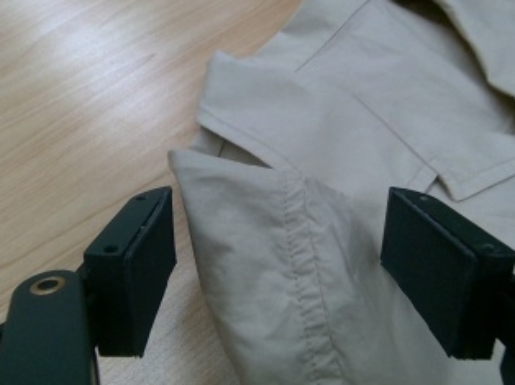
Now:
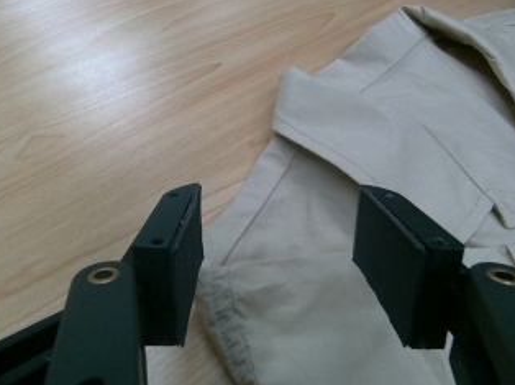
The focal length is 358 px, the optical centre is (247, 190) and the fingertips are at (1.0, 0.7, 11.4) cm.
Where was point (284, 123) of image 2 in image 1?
[205, 113]
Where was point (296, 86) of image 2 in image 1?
[218, 70]
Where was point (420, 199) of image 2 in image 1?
[345, 175]
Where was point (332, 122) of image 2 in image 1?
[252, 104]
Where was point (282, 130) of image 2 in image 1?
[202, 120]
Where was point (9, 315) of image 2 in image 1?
out of view
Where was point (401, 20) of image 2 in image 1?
out of view
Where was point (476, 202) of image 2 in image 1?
[415, 174]
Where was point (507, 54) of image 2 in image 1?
[470, 1]
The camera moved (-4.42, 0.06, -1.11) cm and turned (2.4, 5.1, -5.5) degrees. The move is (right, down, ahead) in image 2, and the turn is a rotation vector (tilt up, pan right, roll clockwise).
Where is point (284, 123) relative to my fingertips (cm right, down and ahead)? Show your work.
Same point in image 1: (205, 113)
Lens distortion: small
With the camera's turn undone = (205, 113) rotated by (-2.4, -5.1, 5.5) degrees = (180, 122)
Shift in x = 180 - 284 = -104 px
Pixels from centre = 180 - 247 = -67 px
Depth = (focal length * move right - pixels from centre * move ahead) / shift = (358 * (-4.42) - (-67) * (-1.11)) / (-104) = (-1582.36 - 74.37) / (-104) = -1656.73 / (-104) = 15.9 cm
Right of the camera = (x - centre x) * depth / focal length = (284 - 247) * 15.9 / 358 = 1.6 cm
Down from the camera = (y - centre y) * depth / focal length = (123 - 190) * 15.9 / 358 = -3.0 cm
From the fingertips = (right, down, depth) - fingertips = (1.6, -3.0, 15.9) - (1.0, 0.7, 11.4) = (0.6, -3.7, 4.5) cm
Would the fingertips close on that exact spot? no
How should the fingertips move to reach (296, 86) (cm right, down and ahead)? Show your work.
Same point in image 1: (218, 70)
Lens distortion: small
With the camera's turn undone = (218, 70) rotated by (-2.4, -5.1, 5.5) degrees = (197, 82)
Shift in x = 197 - 296 = -99 px
Pixels from centre = 197 - 247 = -50 px
Depth = (focal length * move right - pixels from centre * move ahead) / shift = (358 * (-4.42) - (-50) * (-1.11)) / (-99) = (-1582.36 - 55.5) / (-99) = -1637.86 / (-99) = 16.5 cm
Right of the camera = (x - centre x) * depth / focal length = (296 - 247) * 16.5 / 358 = 2.3 cm
Down from the camera = (y - centre y) * depth / focal length = (86 - 190) * 16.5 / 358 = -4.8 cm
From the fingertips = (right, down, depth) - fingertips = (2.3, -4.8, 16.5) - (1.0, 0.7, 11.4) = (1.3, -5.5, 5.1) cm
Would the fingertips close on that exact spot? no
